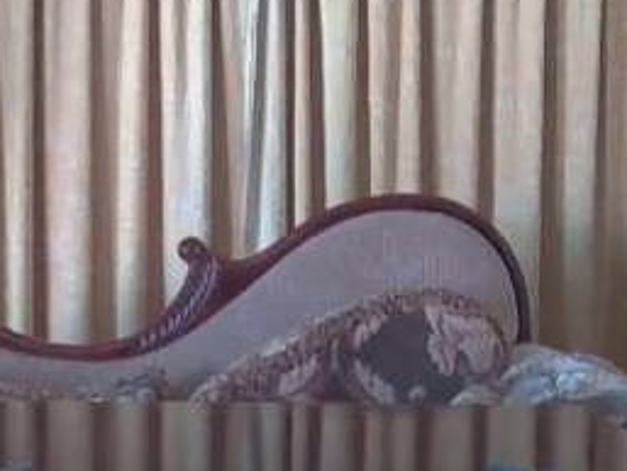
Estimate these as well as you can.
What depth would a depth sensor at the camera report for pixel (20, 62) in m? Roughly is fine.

2.8 m

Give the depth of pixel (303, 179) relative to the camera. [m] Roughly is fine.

2.9 m

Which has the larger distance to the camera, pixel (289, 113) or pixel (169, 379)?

Pixel (289, 113)

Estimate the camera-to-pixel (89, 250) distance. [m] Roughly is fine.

2.8 m

